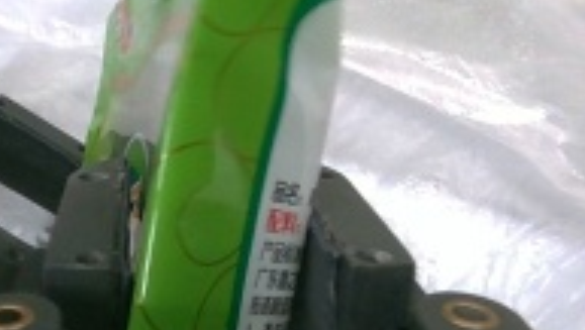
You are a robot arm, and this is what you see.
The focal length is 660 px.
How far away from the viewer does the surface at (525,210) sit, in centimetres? About 18.1 cm.
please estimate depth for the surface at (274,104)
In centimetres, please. About 7.4 cm.
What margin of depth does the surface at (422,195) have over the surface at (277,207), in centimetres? About 11.3 cm.
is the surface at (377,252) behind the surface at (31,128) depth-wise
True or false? False.
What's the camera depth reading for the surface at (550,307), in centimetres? About 16.8 cm.
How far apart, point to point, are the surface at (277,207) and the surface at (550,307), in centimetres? About 11.4 cm.
